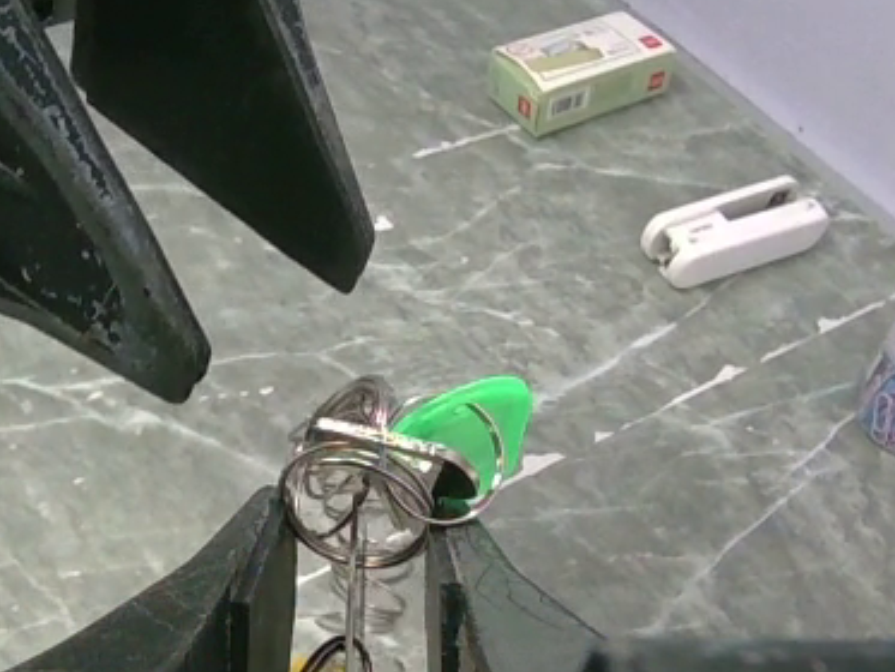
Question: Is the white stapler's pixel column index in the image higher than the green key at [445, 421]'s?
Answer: yes

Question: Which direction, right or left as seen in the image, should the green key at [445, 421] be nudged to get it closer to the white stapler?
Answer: right

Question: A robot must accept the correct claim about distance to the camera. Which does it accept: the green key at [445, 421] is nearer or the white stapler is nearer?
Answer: the green key is nearer

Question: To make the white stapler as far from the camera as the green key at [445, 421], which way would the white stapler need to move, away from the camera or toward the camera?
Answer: toward the camera

